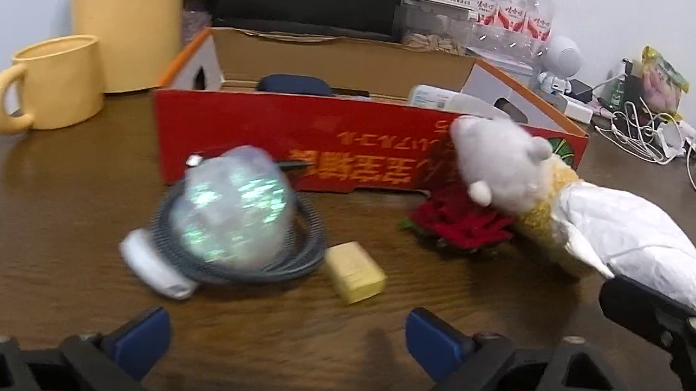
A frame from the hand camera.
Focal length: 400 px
In the wrist camera image, does the plush toy need to be moved right or left to be at the open red carton at (344, 146)?

Left.

As seen in the frame, should the open red carton at (344, 146) be carried up or down to reach the yellow mug?

Up.

Does the small yellow block at (355, 273) need to move down or up in the image so that it reaches the yellow mug?

Up.

